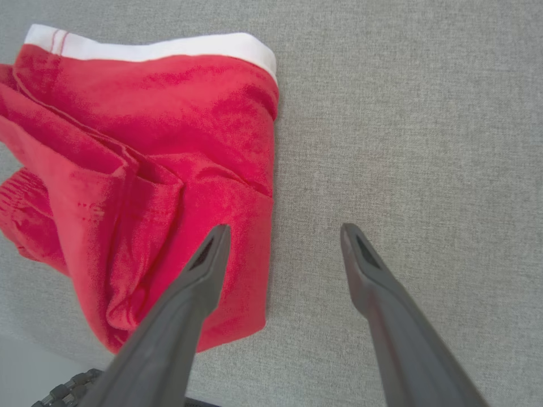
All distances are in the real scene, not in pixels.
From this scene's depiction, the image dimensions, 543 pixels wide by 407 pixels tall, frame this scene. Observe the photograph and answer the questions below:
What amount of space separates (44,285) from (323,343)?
0.204m

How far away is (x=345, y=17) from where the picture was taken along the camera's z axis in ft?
0.538

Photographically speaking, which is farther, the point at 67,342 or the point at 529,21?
the point at 67,342

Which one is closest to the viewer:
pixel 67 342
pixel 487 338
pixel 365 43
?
pixel 487 338

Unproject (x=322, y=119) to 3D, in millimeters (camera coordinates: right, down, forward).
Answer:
(29, -49, 159)

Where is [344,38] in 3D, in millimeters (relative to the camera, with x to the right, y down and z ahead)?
(43, -99, 162)

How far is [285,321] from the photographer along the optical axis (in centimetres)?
16.2

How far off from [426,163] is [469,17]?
9.0 centimetres

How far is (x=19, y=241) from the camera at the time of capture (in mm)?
147

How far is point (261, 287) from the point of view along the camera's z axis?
15.1 centimetres

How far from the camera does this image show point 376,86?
15.3 cm

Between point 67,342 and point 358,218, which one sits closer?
point 358,218

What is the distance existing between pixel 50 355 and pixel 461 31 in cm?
35.8

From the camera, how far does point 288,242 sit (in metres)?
0.161

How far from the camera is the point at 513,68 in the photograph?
13.6cm

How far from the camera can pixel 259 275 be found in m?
0.149

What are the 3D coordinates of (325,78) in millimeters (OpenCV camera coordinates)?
(32, -73, 161)

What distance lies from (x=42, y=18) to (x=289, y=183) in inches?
10.38

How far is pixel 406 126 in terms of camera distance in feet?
0.481

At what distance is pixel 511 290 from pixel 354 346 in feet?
0.283

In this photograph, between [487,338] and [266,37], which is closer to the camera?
[487,338]

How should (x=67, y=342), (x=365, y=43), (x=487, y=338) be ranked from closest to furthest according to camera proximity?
(x=487, y=338), (x=365, y=43), (x=67, y=342)

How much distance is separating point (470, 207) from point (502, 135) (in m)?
0.042
